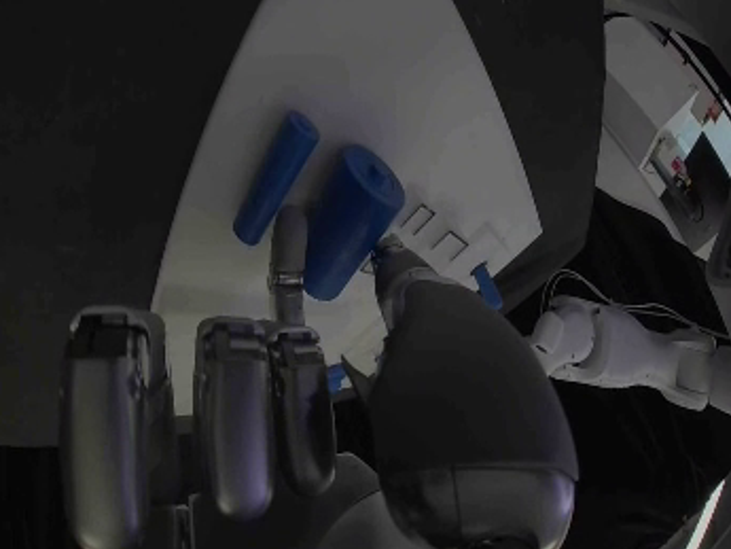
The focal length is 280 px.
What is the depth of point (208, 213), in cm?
12.1
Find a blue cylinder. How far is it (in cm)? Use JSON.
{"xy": [361, 198], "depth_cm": 11.1}
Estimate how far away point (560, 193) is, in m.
0.261
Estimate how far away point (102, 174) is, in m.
0.089
